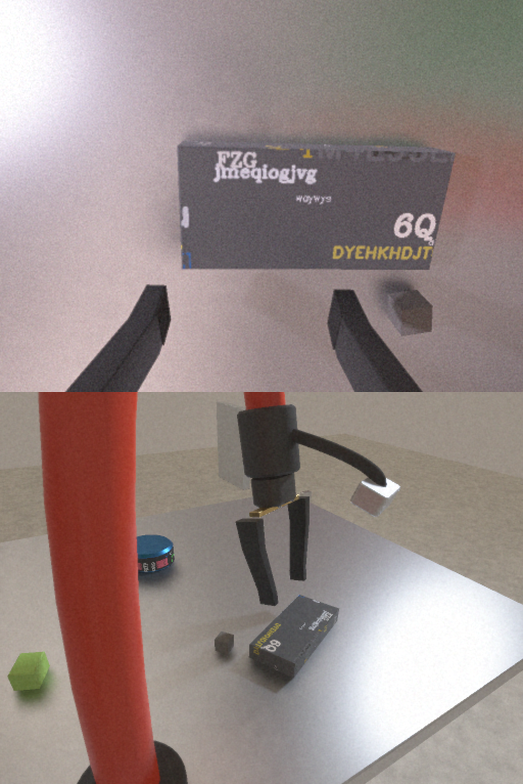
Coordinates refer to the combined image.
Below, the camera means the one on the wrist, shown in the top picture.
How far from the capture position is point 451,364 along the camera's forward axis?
0.761ft

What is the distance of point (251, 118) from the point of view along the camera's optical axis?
0.582 ft

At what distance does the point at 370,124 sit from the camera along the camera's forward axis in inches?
7.23

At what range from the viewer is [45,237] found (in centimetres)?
18.4

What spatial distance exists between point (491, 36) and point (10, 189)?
255 millimetres

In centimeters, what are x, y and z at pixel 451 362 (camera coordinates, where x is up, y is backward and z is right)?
(-11.5, -23.1, 13.0)

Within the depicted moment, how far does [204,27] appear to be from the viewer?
165 mm

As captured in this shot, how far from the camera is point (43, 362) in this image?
0.205m

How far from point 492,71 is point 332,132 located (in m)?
0.085

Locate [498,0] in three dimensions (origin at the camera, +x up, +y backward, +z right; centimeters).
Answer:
(9.2, -17.3, 11.2)

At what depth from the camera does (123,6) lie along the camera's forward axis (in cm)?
16.0

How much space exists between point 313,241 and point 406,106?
85mm

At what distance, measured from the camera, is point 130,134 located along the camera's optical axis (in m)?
0.174

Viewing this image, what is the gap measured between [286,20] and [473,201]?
14.3cm

